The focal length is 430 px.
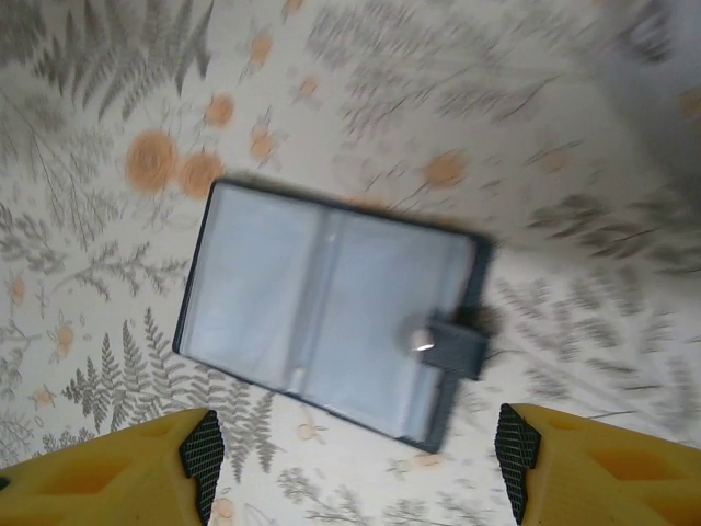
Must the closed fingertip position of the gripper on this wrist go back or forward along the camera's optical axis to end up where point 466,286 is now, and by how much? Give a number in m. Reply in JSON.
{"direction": "forward", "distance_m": 0.098}

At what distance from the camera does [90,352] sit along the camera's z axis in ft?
0.895

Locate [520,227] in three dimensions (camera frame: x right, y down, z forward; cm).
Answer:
(7.6, -1.6, 19.4)

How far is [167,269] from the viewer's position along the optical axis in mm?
257

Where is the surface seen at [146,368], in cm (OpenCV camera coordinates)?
(-12.6, 6.4, 25.7)

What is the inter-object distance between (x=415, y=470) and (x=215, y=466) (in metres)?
0.137

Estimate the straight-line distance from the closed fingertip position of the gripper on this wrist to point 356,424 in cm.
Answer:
12.7

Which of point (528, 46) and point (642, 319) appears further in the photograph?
point (528, 46)

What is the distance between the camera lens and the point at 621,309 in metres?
0.179

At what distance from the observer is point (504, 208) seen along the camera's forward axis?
19.7 cm

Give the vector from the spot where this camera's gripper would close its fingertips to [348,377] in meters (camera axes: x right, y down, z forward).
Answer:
(-0.004, 0.020, 0.114)

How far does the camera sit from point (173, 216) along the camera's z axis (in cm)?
25.8

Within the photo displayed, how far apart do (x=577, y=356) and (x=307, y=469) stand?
0.466 ft

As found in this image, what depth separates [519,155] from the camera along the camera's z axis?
0.196 meters

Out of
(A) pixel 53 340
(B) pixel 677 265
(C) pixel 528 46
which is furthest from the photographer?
(A) pixel 53 340

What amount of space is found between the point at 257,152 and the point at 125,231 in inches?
4.09

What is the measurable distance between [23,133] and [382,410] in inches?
12.61

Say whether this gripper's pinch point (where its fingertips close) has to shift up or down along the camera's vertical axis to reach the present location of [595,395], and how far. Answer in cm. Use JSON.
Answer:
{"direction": "down", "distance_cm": 2.0}

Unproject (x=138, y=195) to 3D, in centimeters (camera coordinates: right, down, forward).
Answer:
(-13.6, -4.2, 26.8)

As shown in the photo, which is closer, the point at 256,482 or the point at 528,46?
the point at 528,46

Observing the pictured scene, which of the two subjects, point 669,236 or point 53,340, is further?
point 53,340

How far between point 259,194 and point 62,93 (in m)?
0.187

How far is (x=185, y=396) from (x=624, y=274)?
234 mm

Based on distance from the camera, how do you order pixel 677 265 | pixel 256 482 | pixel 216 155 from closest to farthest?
pixel 677 265, pixel 256 482, pixel 216 155

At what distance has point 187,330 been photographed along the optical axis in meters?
0.235

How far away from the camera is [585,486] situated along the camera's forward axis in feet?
0.198

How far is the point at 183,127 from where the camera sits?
0.260 metres
